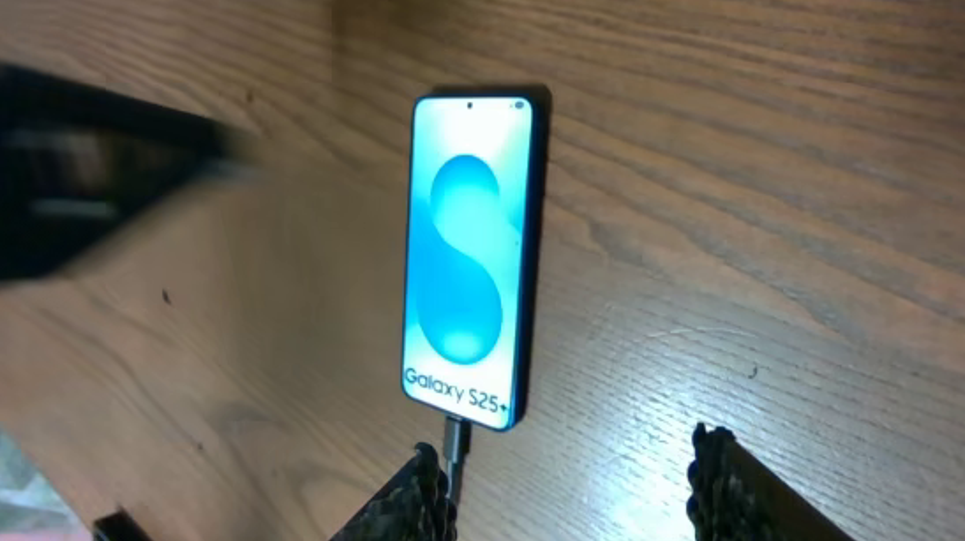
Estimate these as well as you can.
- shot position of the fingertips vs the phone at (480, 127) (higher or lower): lower
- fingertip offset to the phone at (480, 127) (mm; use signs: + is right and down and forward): (-34, -28, 197)
